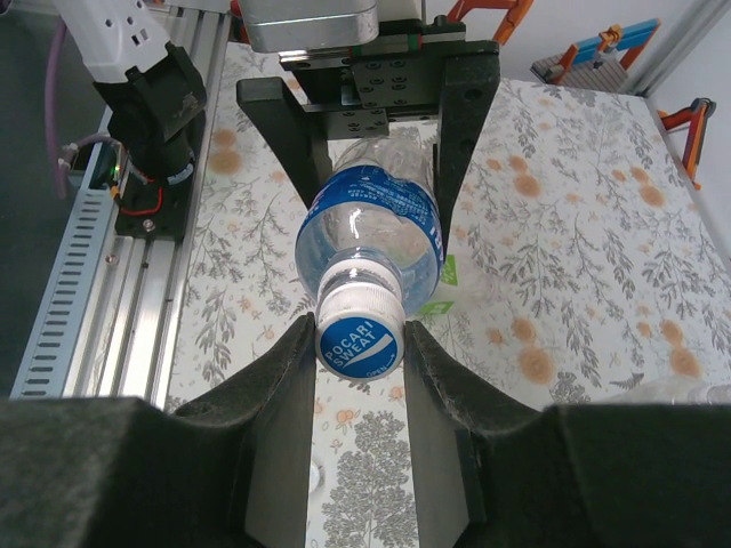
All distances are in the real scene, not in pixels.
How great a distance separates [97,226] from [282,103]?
387 mm

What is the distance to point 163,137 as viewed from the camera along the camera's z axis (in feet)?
1.414

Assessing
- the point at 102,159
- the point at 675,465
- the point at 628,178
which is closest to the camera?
the point at 675,465

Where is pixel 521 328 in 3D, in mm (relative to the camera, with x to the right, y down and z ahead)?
(176, 64, 515)

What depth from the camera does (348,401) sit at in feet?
0.267

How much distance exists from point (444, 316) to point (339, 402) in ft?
1.425

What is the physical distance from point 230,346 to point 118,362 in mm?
102

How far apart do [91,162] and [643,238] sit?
2.353 ft

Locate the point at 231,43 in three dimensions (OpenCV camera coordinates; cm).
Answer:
(-20.1, -33.6, 65.7)

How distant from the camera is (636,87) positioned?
831mm

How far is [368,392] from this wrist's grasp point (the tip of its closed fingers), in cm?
6.3

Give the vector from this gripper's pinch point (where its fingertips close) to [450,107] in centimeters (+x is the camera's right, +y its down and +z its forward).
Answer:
(3.7, -9.0, 4.4)

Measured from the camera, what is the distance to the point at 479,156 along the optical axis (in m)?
0.638

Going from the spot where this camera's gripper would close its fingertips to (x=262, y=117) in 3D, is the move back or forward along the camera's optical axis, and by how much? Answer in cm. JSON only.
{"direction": "forward", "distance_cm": 4.8}

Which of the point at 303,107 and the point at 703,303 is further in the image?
the point at 703,303

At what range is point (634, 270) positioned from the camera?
0.588 meters

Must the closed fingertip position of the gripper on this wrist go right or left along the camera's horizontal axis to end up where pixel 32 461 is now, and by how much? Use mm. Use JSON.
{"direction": "left", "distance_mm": 23}

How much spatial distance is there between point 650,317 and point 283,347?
0.576 m

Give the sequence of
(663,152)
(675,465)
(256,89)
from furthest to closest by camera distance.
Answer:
(663,152) → (256,89) → (675,465)

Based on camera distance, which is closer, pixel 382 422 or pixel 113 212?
pixel 382 422

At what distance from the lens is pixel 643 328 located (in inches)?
21.48

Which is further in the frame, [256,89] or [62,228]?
[62,228]

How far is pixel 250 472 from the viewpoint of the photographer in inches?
1.25

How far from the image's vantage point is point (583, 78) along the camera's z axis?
825 millimetres

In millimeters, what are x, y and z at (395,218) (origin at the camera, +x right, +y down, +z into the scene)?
(11, -22, 183)

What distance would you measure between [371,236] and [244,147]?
445 millimetres

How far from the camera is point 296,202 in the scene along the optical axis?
54.3cm
